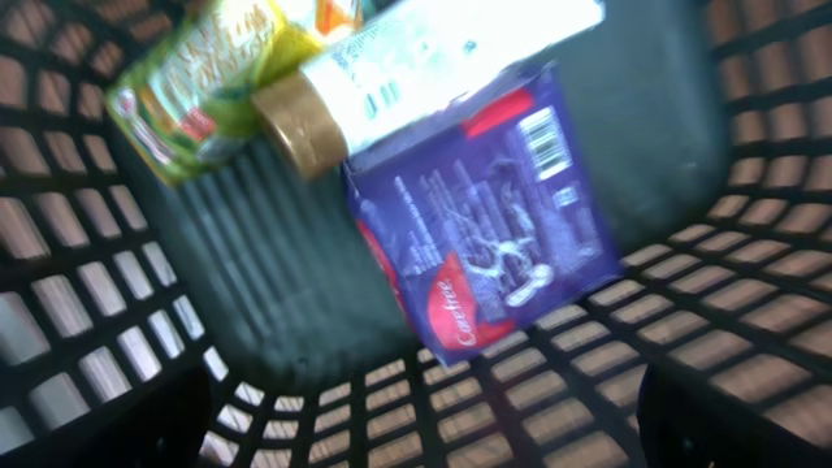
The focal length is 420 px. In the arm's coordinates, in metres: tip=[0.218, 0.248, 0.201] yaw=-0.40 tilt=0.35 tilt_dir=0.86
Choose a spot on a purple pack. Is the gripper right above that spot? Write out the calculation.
Purple pack: pixel (484, 228)
Spot straight below the gripper: (388, 272)
Gap right in the image ≈ 0.048 m
Gap up in the image ≈ 0.023 m
Image right, in the arm's axes = (cos(yaw), sin(yaw)) = (cos(-0.40), sin(-0.40)) = (0.921, -0.389)
Image up, in the arm's axes = (-sin(yaw), cos(yaw)) = (0.389, 0.921)
Move = gap right * image right + gap up * image up = 0.048 * (0.921, -0.389) + 0.023 * (0.389, 0.921) = (0.053, 0.003) m
Goal = tip + move = (0.218, 0.248) + (0.053, 0.003) = (0.271, 0.251) m
Length of the move = sqrt(0.053^2 + 0.003^2) = 0.053 m
Lined up (within 0.02 m)? 0.053 >= 0.02, so no
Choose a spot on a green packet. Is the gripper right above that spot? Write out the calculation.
Green packet: pixel (180, 109)
Spot straight below the gripper: (388, 272)
Gap right in the image ≈ -0.097 m
Gap up in the image ≈ 0.078 m
Image right, in the arm's axes = (cos(yaw), sin(yaw)) = (cos(-0.40), sin(-0.40)) = (0.921, -0.389)
Image up, in the arm's axes = (-sin(yaw), cos(yaw)) = (0.389, 0.921)
Move = gap right * image right + gap up * image up = -0.097 * (0.921, -0.389) + 0.078 * (0.389, 0.921) = (-0.059, 0.110) m
Goal = tip + move = (0.218, 0.248) + (-0.059, 0.110) = (0.159, 0.358) m
Length of the move = sqrt((-0.059)^2 + 0.110^2) = 0.125 m
Lined up (within 0.02 m)? 0.125 >= 0.02, so no
